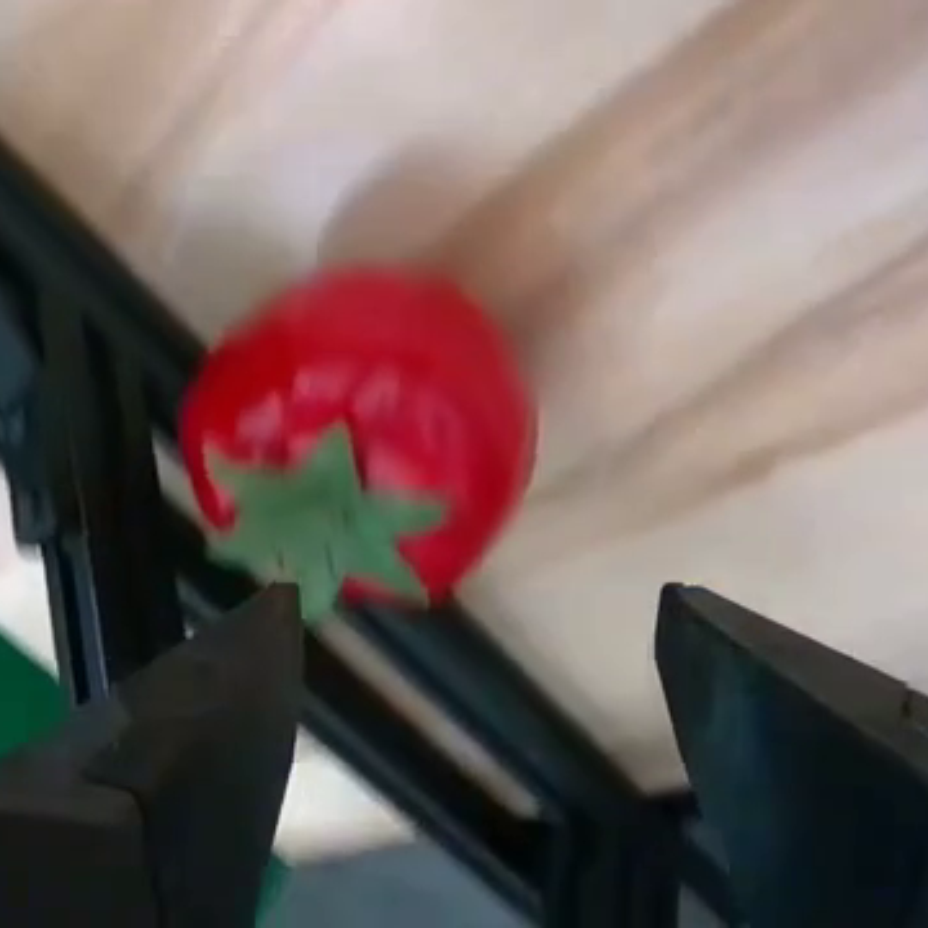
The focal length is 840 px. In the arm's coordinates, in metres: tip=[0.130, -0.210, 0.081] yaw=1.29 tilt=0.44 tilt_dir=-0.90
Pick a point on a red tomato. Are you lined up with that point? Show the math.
Red tomato: pixel (375, 357)
Going straight down, the gripper lands at: (571, 287)
Offset right in the picture ≈ -0.027 m
Offset up in the picture ≈ 0.009 m, ignoring height (the point only appears below the landing spot because of the viewpoint)
Picture right, in the arm's axes = (cos(yaw), sin(yaw)) = (cos(1.29), sin(1.29)) = (0.277, 0.961)
Picture up, in the arm's axes = (-sin(yaw), cos(yaw)) = (-0.961, 0.277)
Move = offset right × picture right + offset up × picture up = -0.027 × (0.277, 0.961) + 0.009 × (-0.961, 0.277) = (-0.016, -0.023) m
Goal = tip + move = (0.130, -0.210) + (-0.016, -0.023) = (0.114, -0.233) m
Distance to move = √((-0.016)² + (-0.023)²) = 0.028 m
Lined up (within 0.02 m)? 0.028 ≥ 0.02, so no
